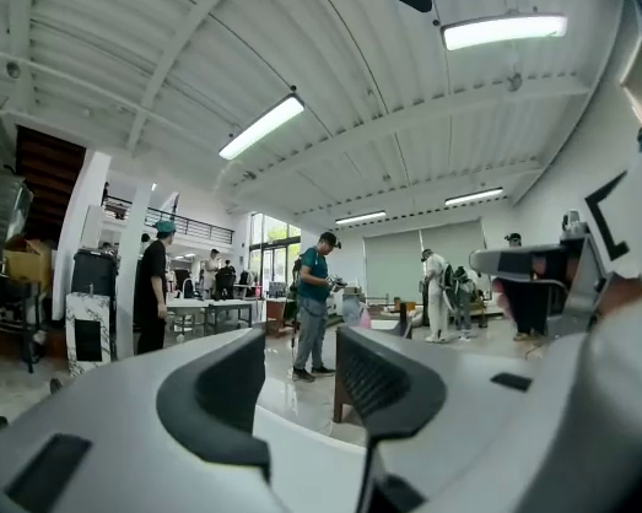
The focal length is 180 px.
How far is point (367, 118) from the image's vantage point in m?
1.812

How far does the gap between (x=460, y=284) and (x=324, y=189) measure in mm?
3496

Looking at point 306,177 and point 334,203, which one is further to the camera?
point 334,203

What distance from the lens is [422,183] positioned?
3.297 m

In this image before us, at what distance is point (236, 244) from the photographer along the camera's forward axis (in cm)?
587.5

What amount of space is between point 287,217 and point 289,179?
1498 millimetres

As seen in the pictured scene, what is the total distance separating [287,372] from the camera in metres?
2.177

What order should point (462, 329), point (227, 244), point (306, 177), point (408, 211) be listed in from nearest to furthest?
point (306, 177), point (462, 329), point (408, 211), point (227, 244)

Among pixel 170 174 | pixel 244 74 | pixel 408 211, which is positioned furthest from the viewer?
pixel 408 211

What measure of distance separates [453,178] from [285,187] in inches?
128.53

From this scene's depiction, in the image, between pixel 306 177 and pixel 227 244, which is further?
pixel 227 244

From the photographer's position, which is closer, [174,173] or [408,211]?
[174,173]

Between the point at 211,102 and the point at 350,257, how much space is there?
5112mm

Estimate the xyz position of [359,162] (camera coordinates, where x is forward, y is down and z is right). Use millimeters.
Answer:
(2697, -1468, 627)

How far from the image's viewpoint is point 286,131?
1974 millimetres

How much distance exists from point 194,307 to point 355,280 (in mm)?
4406

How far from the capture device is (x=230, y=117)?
1614 mm

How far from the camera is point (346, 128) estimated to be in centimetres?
197.0

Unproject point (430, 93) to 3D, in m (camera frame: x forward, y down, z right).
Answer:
(1.399, -1.659, 1.211)

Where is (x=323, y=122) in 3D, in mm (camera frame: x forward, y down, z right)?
(1853, -1570, 61)

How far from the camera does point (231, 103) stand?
1.438 meters

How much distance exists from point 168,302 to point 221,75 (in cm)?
277.6

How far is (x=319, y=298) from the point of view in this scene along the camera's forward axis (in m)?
2.025
